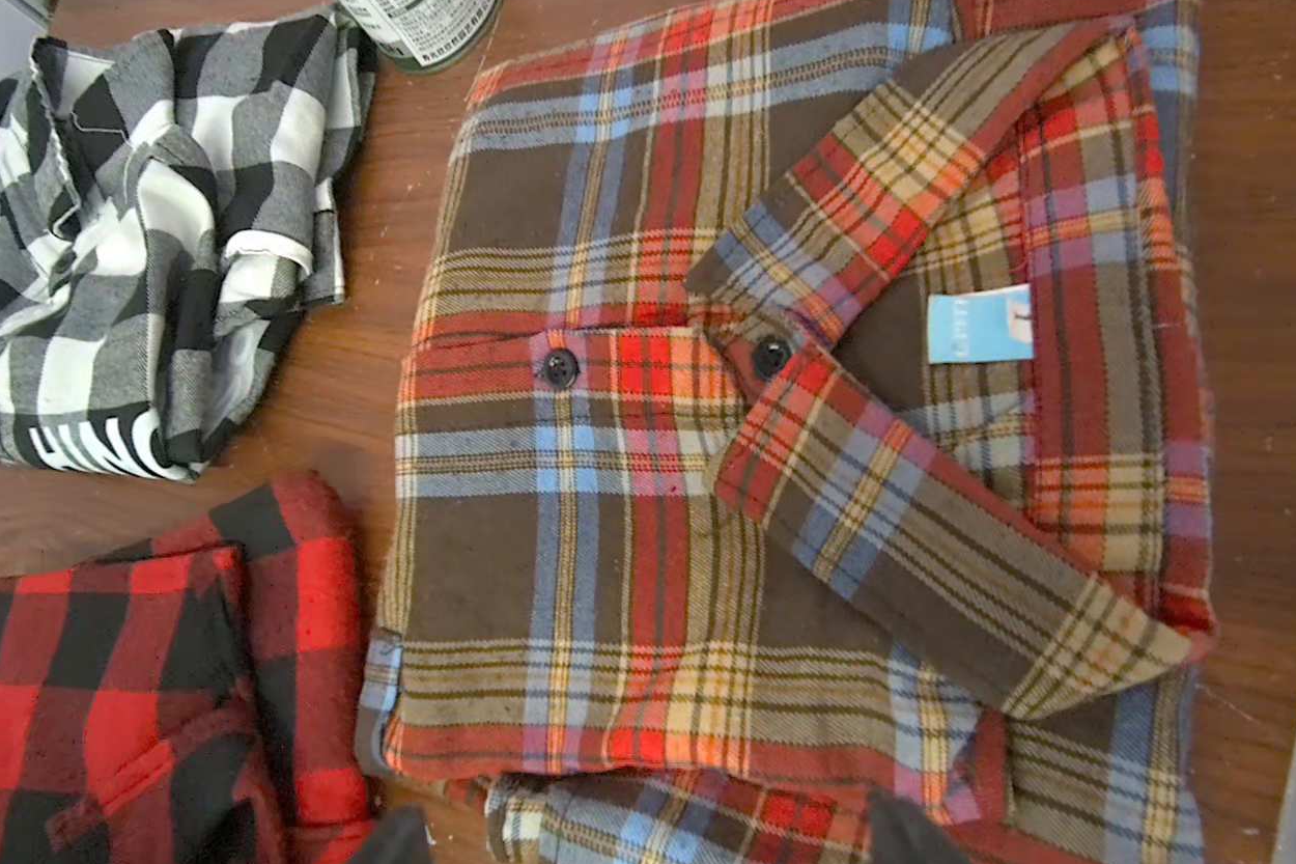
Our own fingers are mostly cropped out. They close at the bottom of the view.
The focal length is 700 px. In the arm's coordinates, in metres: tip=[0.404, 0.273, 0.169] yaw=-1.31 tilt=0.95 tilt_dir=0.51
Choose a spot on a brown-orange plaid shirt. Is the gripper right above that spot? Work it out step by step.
Brown-orange plaid shirt: at (675, 469)
Going straight down, the gripper lands at: (754, 822)
Offset right in the picture ≈ -0.014 m
Offset up in the picture ≈ 0.097 m
Picture right, in the arm's axes = (cos(yaw), sin(yaw)) = (cos(-1.31), sin(-1.31)) = (0.258, -0.966)
Picture up, in the arm's axes = (-sin(yaw), cos(yaw)) = (0.966, 0.258)
Move = offset right * picture right + offset up * picture up = -0.014 * (0.258, -0.966) + 0.097 * (0.966, 0.258) = (0.090, 0.039) m
Goal = tip + move = (0.404, 0.273) + (0.090, 0.039) = (0.494, 0.312) m
Length of the move = sqrt(0.090^2 + 0.039^2) = 0.098 m
Lined up (within 0.02 m)? 0.098 >= 0.02, so no
